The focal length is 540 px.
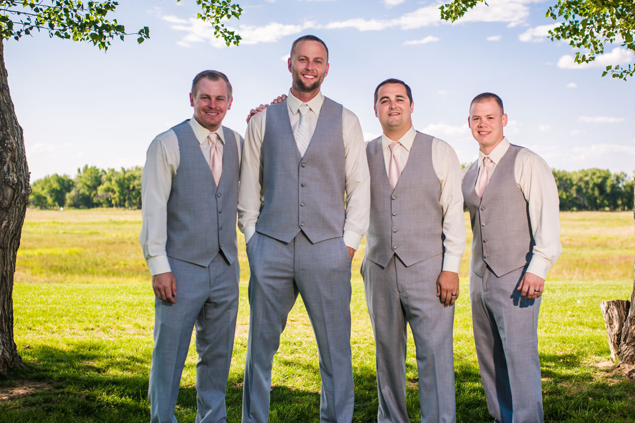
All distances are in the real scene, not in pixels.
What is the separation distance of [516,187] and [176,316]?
96.6 inches

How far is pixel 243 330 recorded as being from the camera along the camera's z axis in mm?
8514

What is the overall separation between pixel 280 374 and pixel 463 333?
3.62 metres

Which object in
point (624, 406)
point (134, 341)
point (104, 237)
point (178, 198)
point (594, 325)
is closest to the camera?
point (178, 198)

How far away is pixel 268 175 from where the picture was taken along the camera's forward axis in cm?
353

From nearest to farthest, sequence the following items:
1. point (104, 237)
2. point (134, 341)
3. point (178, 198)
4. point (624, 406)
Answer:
point (178, 198), point (624, 406), point (134, 341), point (104, 237)

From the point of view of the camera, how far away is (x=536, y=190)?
3.66 metres

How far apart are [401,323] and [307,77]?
69.6 inches

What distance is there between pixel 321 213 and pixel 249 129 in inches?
30.0

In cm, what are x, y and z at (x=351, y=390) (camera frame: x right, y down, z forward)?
(23, 122, 364)

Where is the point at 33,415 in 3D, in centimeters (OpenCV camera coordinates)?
(-232, 167, 440)

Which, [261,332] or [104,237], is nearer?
[261,332]

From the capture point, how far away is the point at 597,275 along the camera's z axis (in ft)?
70.2

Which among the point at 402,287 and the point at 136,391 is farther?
the point at 136,391

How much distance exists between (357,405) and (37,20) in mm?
5324

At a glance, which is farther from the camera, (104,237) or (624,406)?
(104,237)

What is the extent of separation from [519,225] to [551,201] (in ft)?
0.86

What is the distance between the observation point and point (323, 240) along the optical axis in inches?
135

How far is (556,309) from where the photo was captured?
10331mm

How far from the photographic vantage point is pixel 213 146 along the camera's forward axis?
3.64m

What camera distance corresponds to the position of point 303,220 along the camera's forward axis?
3418 millimetres

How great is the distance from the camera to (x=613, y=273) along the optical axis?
22.0m

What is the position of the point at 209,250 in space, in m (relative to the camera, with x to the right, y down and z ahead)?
(-0.71, 0.25, 3.52)
